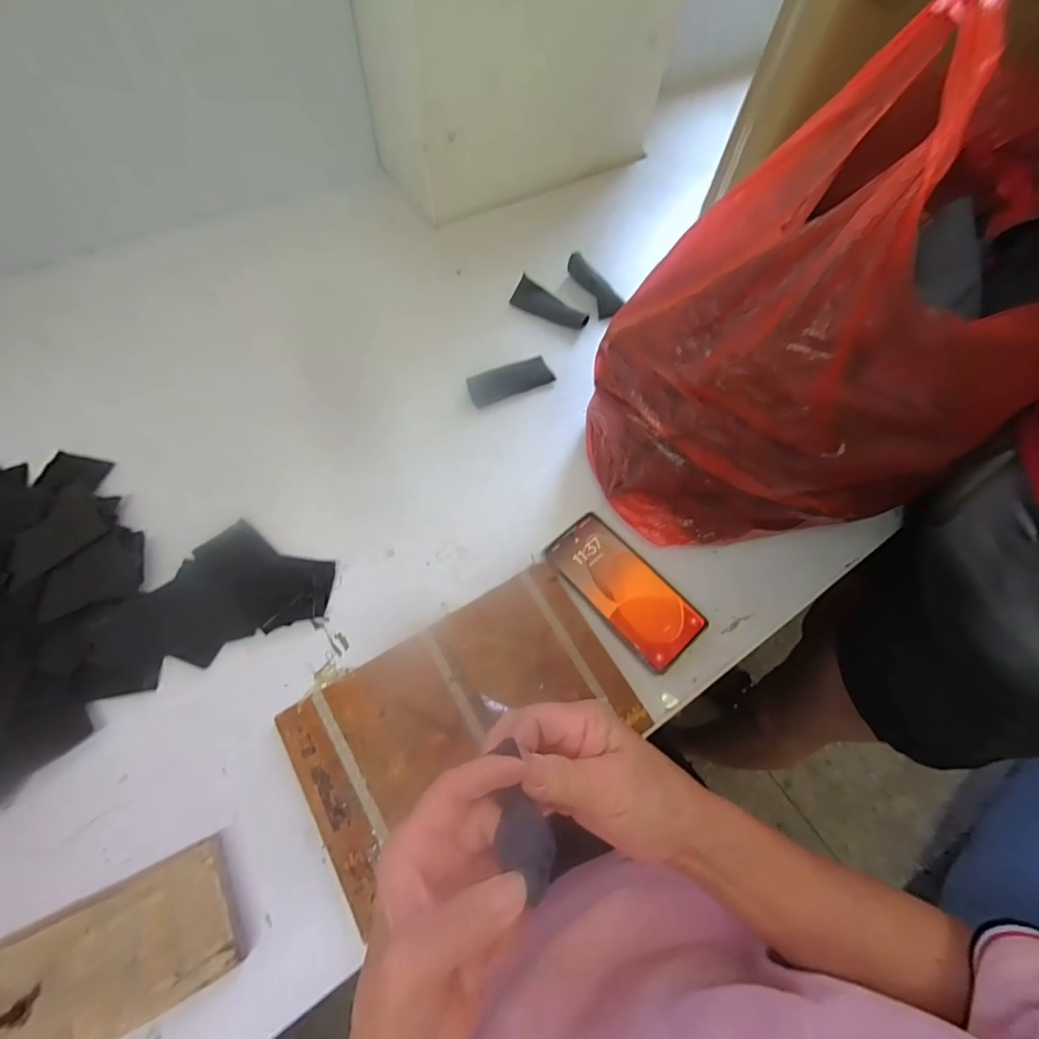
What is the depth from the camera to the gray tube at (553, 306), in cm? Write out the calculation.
Opposite edges: (516, 285), (583, 328)
Real size across the line of sight ≈ 10.4 cm
Apparent size = √((583 - 516)² + (328 - 285)²) = 80 px
Focal length ≈ 480 px
Depth = focal length × real size / apparent size = 480 × 10.4 / 80 = 62.4 cm
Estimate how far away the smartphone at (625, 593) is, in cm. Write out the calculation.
Opposite edges: (563, 533), (684, 649)
Real size across the line of sight ≈ 16.5 cm
Apparent size = √((684 - 563)² + (649 - 533)²) = 168 px
Depth = focal length × real size / apparent size = 480 × 16.5 / 168 = 47.1 cm
